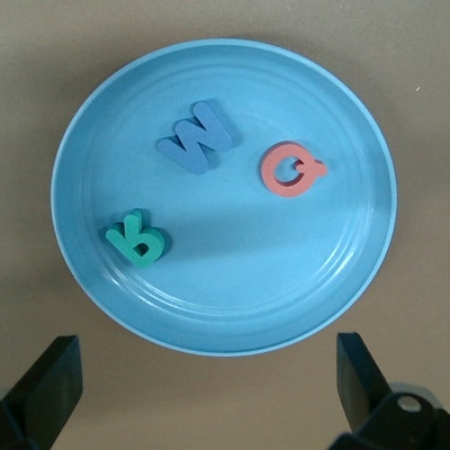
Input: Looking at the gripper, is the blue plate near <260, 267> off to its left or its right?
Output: Right
